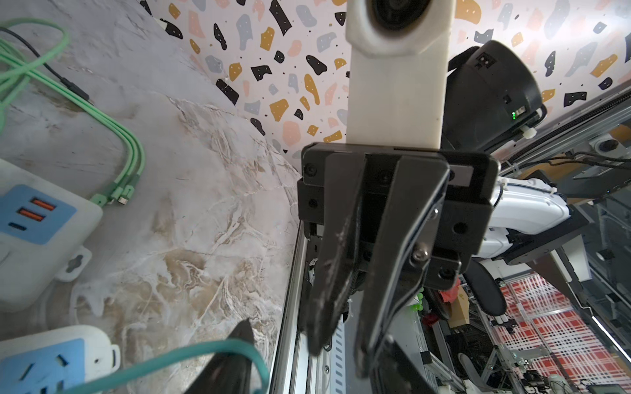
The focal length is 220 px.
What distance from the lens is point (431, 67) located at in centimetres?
9.5

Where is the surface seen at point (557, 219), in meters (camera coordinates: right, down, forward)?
(0.338, 0.018, 0.302)

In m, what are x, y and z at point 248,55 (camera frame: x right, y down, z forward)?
(-0.143, -0.316, 0.500)

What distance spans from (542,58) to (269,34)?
543mm

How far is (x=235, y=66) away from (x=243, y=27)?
0.246 ft

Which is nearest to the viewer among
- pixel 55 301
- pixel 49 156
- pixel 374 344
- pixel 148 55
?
pixel 374 344

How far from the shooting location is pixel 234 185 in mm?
368

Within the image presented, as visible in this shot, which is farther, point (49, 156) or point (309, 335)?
point (49, 156)

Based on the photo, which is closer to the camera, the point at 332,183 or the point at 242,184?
the point at 332,183

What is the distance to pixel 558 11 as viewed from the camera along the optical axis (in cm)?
38.8

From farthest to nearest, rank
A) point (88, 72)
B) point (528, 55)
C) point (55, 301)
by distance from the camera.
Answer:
point (528, 55) > point (88, 72) > point (55, 301)

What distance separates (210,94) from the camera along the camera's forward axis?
436 millimetres

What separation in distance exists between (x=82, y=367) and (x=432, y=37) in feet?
0.848

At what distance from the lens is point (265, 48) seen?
0.491 m

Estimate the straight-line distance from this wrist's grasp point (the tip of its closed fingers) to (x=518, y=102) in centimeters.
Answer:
17.7

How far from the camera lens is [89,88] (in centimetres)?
25.4

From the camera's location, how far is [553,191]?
12.49 inches

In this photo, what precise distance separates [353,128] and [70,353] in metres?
0.220

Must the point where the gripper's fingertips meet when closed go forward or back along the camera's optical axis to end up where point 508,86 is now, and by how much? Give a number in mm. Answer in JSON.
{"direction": "forward", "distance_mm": 45}

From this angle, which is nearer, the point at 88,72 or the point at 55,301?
the point at 55,301

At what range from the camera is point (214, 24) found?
468 millimetres

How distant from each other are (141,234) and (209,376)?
8.64 inches

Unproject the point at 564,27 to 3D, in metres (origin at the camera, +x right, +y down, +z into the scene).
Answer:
(0.455, -0.300, 0.398)

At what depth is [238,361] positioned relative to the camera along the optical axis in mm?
70

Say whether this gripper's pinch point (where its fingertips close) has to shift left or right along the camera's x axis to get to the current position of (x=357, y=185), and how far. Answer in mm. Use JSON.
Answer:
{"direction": "right", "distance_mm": 20}

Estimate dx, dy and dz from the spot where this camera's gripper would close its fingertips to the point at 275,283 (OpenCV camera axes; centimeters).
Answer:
(-5.5, 6.3, 24.4)

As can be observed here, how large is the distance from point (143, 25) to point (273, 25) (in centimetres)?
23.6
